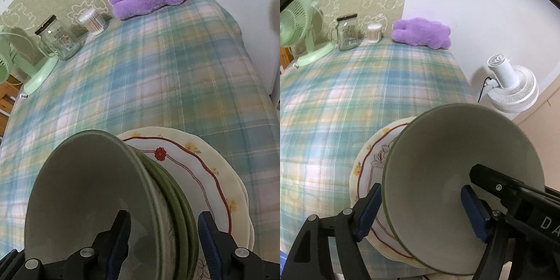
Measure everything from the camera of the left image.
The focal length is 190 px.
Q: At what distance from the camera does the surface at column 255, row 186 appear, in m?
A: 0.159
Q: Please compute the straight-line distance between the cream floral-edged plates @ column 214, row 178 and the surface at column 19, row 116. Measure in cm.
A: 59.7
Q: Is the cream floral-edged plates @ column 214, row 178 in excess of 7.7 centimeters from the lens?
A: yep
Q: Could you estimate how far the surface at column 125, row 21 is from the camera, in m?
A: 0.446
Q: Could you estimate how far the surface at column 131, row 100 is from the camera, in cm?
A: 28.9
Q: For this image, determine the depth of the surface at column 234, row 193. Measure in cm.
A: 13.0
